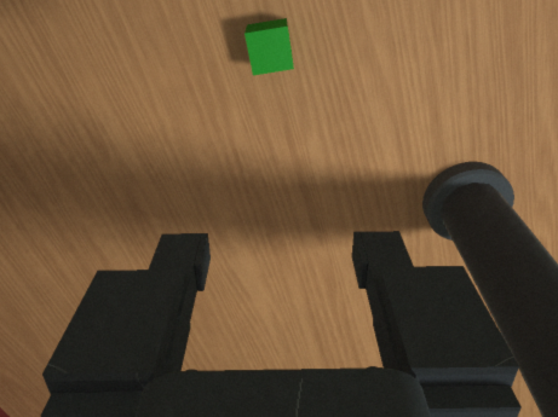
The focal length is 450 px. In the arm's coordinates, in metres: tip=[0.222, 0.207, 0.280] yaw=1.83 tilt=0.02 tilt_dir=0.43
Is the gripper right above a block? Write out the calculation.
Block: at (269, 46)
Going straight down, the gripper lands at: (278, 51)
Gap right in the picture: about -0.007 m
Gap up in the picture: about 0.004 m
Picture right, in the arm's axes = (cos(yaw), sin(yaw)) = (cos(1.83), sin(1.83)) = (-0.256, 0.967)
Picture up, in the arm's axes = (-sin(yaw), cos(yaw)) = (-0.967, -0.256)
Move = gap right * picture right + gap up * picture up = -0.007 * (-0.256, 0.967) + 0.004 * (-0.967, -0.256) = (-0.002, -0.008) m
Goal = tip + move = (0.222, 0.207) + (-0.002, -0.008) = (0.220, 0.199) m
Distance to move = sqrt((-0.002)^2 + (-0.008)^2) = 0.008 m
Lined up (within 0.02 m)? 0.008 < 0.02, so yes
